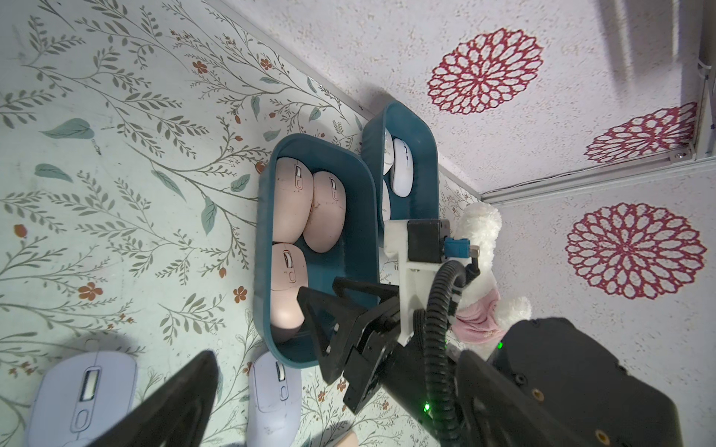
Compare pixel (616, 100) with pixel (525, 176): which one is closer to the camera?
Pixel (616, 100).
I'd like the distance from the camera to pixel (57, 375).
About 18.3 centimetres.
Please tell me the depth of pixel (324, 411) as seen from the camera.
About 33.8 centimetres.
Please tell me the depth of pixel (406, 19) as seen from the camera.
About 35.6 centimetres.
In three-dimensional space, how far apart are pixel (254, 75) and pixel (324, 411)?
About 44.0 centimetres.
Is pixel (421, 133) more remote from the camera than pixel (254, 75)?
Yes.
